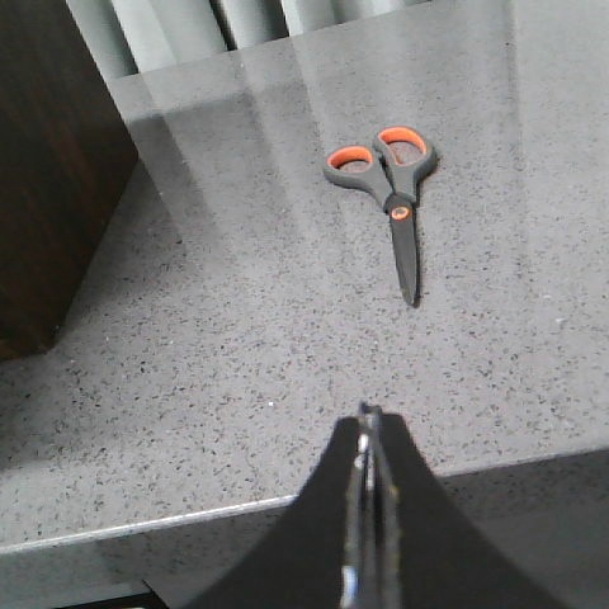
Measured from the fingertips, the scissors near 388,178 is 33 centimetres away.
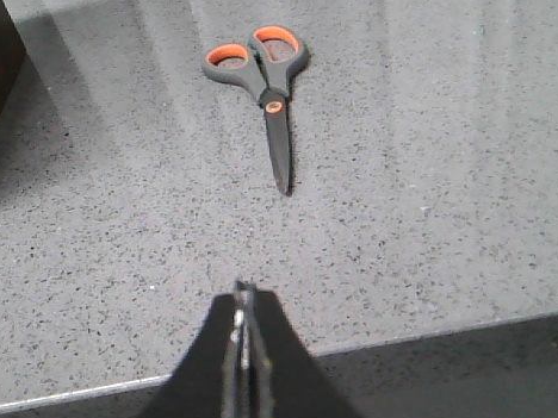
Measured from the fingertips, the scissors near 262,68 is 34 centimetres away.
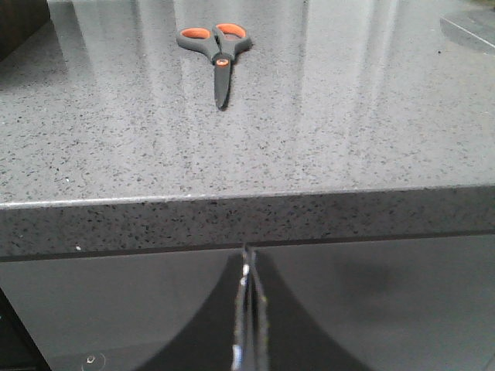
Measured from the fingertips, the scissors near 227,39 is 35 centimetres away.
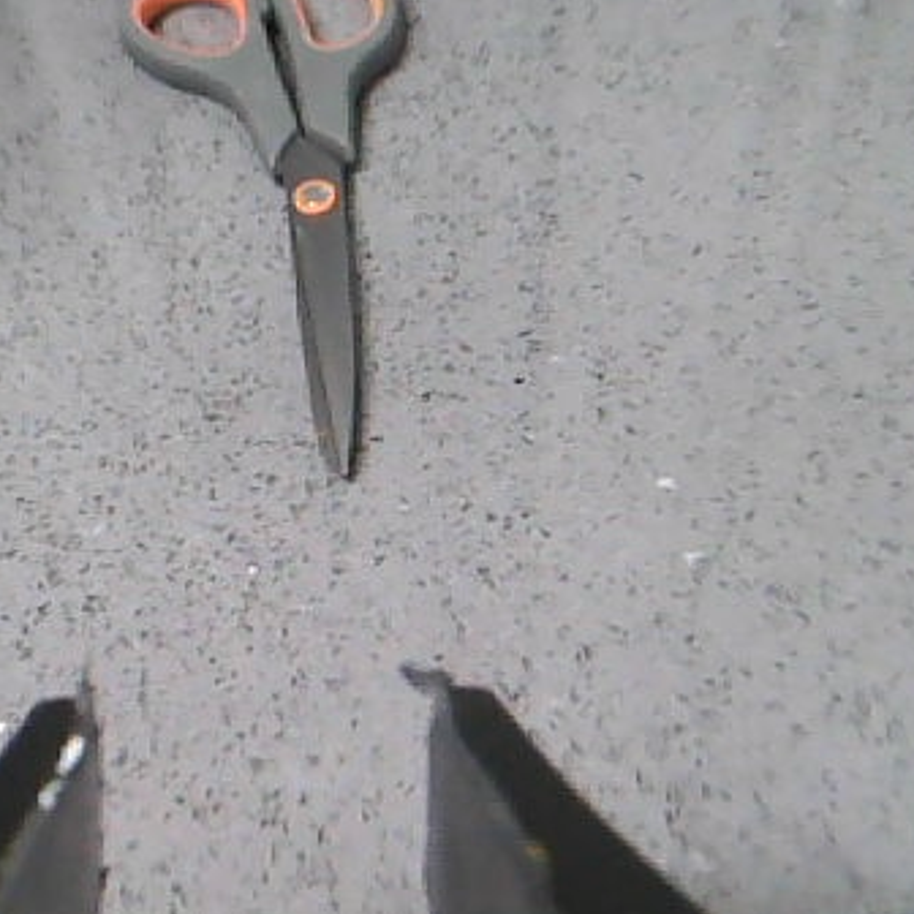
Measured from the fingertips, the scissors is 27 centimetres away.
